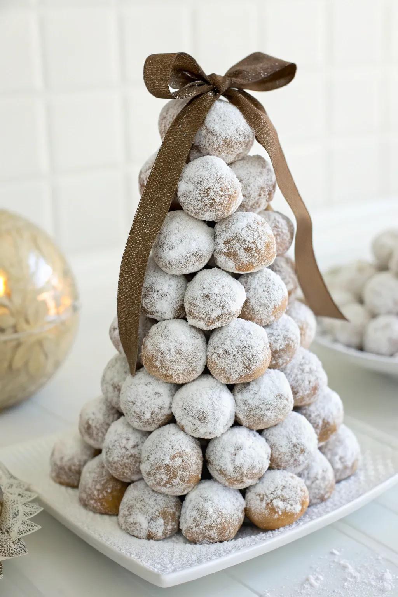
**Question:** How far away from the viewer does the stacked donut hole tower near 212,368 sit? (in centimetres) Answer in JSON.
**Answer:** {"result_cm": 54.1}

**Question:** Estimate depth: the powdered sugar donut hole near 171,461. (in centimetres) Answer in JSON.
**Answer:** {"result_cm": 53.7}

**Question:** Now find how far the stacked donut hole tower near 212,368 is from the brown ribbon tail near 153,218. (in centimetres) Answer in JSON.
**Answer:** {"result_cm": 8.1}

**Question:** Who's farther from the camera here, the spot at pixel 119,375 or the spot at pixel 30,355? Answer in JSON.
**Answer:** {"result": "spot at pixel 30,355"}

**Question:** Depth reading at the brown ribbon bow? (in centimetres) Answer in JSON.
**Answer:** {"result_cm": 53.4}

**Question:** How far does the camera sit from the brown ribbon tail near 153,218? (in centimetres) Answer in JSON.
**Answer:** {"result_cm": 53.7}

